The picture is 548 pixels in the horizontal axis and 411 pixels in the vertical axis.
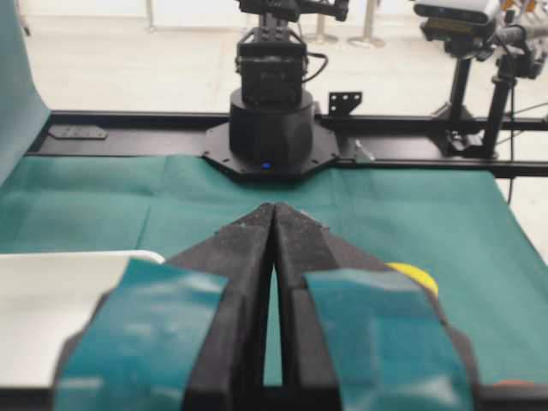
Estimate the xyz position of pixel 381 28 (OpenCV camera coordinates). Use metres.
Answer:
(0.901, -1.358, 4.267)

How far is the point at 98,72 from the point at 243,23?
127.3 cm

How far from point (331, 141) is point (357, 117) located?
0.132 metres

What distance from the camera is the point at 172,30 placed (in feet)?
14.124

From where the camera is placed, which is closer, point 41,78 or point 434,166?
point 434,166

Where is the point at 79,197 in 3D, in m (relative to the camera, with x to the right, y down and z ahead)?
(-0.254, -0.006, 0.737)

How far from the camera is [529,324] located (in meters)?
0.087

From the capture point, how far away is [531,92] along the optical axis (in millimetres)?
3069

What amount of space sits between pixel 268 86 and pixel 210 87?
2.552 m

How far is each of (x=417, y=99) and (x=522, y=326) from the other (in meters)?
3.130

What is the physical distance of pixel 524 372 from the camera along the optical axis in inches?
3.43

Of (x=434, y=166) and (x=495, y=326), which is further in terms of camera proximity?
(x=434, y=166)

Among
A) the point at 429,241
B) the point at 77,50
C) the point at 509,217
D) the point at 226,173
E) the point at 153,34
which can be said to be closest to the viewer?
the point at 429,241

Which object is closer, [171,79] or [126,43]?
[171,79]

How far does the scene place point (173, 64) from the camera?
357.2 cm

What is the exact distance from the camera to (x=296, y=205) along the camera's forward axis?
72.7 cm

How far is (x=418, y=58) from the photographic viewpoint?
363.4 cm

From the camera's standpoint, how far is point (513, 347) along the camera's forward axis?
0.286 feet

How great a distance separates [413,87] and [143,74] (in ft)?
5.410

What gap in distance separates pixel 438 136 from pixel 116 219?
570 millimetres

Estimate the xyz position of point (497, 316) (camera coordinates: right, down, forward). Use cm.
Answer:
(3.9, 1.9, 9.1)

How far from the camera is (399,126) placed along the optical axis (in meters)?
0.965

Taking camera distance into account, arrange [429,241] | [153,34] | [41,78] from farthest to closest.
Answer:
1. [153,34]
2. [41,78]
3. [429,241]
